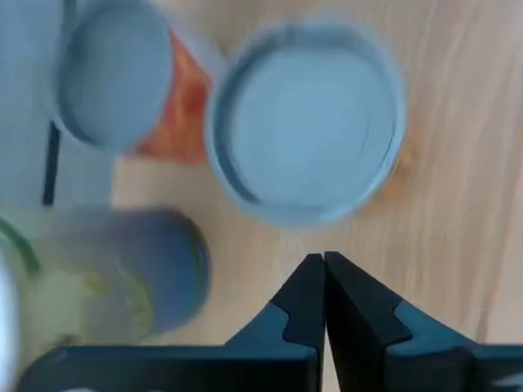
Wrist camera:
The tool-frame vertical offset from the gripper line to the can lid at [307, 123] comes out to 4 centimeters up.
